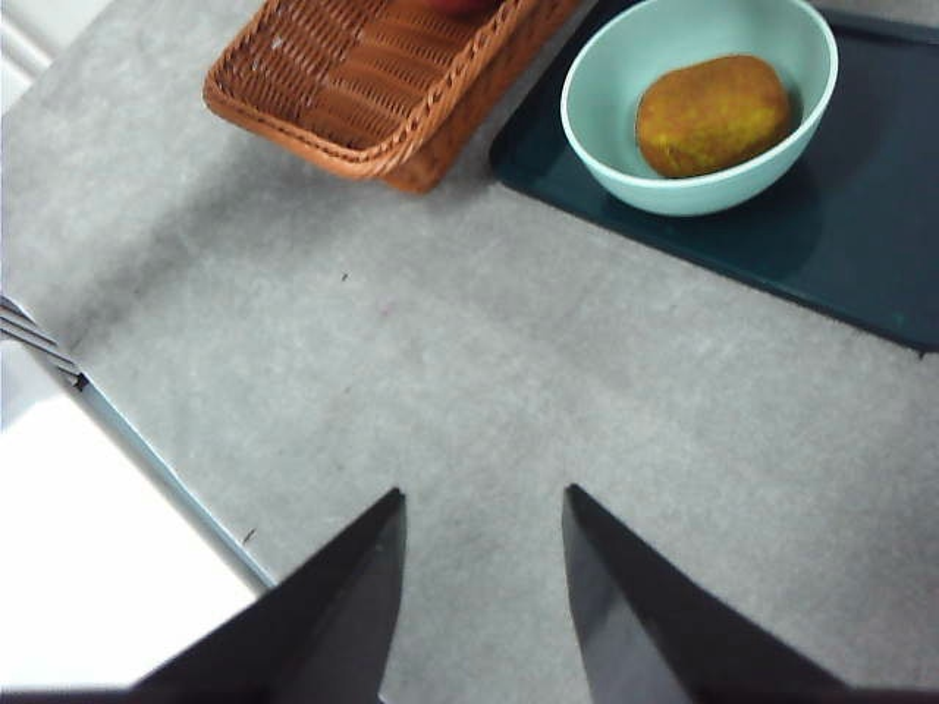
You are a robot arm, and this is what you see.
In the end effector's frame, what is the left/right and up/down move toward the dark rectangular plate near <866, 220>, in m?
Right 0.176m; up 0.017m.
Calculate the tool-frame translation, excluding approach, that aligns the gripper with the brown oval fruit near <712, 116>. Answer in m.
Right 0.105m; up 0.062m.
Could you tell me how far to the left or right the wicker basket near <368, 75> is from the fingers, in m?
Left 0.078m.
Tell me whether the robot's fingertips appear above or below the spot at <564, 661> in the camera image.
Above.
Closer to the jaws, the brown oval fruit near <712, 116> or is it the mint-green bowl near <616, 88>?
The brown oval fruit.
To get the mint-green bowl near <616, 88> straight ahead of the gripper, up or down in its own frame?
Up.
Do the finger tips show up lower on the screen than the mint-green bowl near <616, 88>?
Yes.
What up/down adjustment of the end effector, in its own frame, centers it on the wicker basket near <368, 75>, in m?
Up 0.083m.
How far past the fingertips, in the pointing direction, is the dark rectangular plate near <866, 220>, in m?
0.201m.
